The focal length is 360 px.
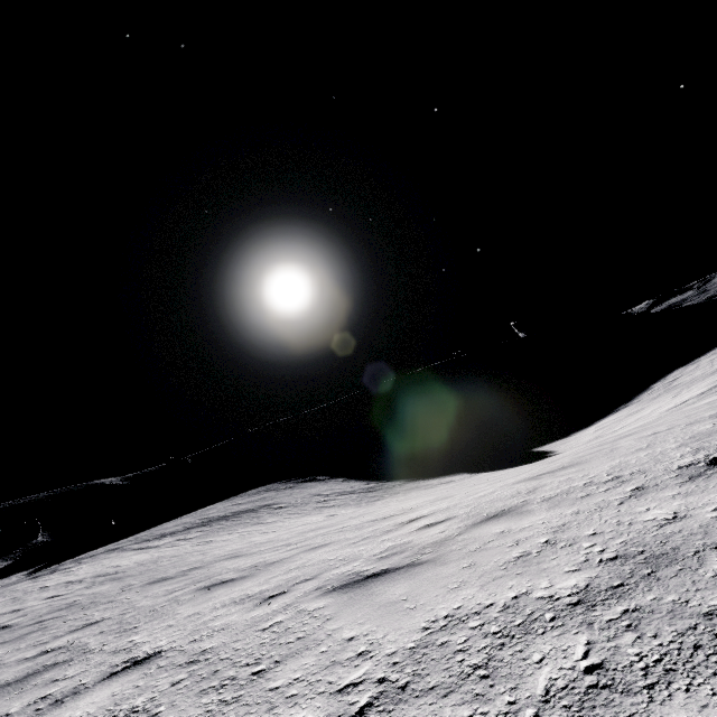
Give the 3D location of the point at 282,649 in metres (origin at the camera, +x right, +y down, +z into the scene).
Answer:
(-0.53, 2.03, 2.51)

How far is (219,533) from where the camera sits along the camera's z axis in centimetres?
2019

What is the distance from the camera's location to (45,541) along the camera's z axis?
50781 mm

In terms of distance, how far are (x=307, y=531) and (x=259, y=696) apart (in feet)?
34.6

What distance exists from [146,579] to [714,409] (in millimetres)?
14432

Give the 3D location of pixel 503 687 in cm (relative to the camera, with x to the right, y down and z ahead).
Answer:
(57, 130, 141)

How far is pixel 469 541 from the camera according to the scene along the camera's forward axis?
3549 millimetres

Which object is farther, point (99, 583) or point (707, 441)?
point (99, 583)

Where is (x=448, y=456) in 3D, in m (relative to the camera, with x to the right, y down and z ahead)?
(9.51, 10.34, 37.81)

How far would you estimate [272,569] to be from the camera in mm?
6074

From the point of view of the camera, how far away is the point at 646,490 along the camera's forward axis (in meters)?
3.23

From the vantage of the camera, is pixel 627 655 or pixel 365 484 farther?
pixel 365 484

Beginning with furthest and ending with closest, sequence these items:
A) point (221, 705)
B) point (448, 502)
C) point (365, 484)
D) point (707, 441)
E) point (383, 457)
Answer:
point (383, 457) > point (365, 484) > point (448, 502) > point (707, 441) > point (221, 705)

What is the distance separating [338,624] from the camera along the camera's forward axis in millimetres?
2592

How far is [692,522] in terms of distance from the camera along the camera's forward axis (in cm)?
224

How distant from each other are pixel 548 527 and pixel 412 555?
55.4 inches

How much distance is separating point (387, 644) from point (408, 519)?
4.68 metres

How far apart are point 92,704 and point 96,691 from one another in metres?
0.29

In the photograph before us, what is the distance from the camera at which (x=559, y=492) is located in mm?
4379

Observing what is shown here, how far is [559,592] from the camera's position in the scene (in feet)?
6.48

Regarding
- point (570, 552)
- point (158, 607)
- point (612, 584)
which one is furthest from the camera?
point (158, 607)

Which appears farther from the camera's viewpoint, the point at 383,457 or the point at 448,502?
the point at 383,457

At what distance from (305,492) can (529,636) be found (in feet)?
114
